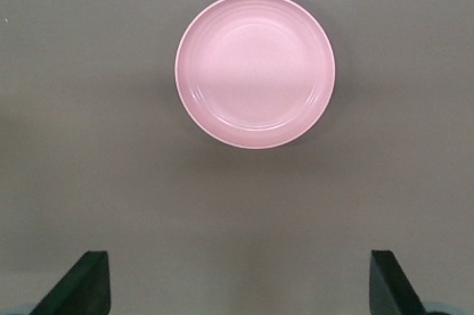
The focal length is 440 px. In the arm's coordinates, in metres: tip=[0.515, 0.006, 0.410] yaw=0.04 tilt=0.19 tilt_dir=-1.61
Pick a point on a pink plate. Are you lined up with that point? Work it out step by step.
Pink plate: pixel (254, 68)
Spot straight below the gripper: (265, 54)
Error right in the image ≈ -0.014 m
Error up in the image ≈ -0.018 m
Image right, in the arm's axes = (cos(yaw), sin(yaw)) = (cos(0.04), sin(0.04)) = (0.999, 0.040)
Image up, in the arm's axes = (-sin(yaw), cos(yaw)) = (-0.040, 0.999)
Move = error right × image right + error up × image up = -0.014 × (0.999, 0.040) + (-0.018) × (-0.040, 0.999) = (-0.013, -0.019) m
New position = tip + move = (0.515, 0.006) + (-0.013, -0.019) = (0.502, -0.013) m
Length of the move = √((-0.013)² + (-0.019)²) = 0.023 m
Lined up (within 0.02 m)? 0.023 ≥ 0.02, so no
